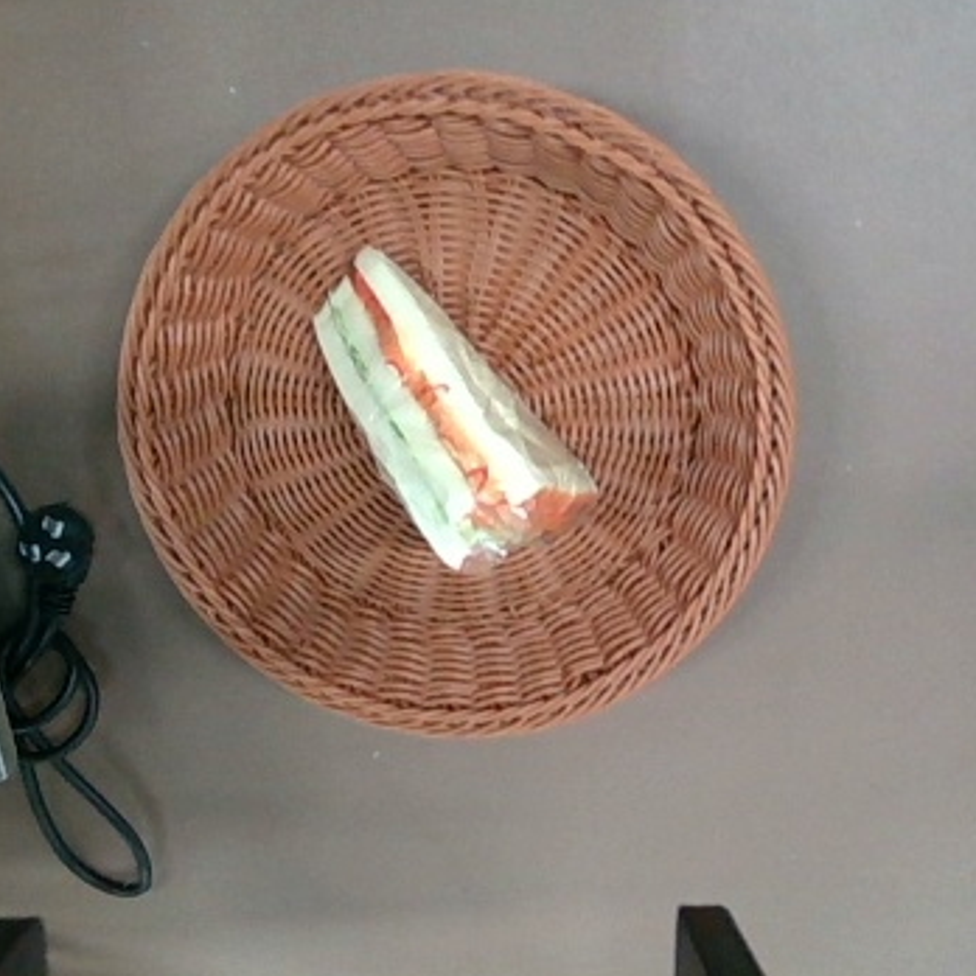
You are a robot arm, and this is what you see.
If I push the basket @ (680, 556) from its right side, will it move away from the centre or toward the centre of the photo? Toward the centre
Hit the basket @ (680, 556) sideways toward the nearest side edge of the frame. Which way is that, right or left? Right
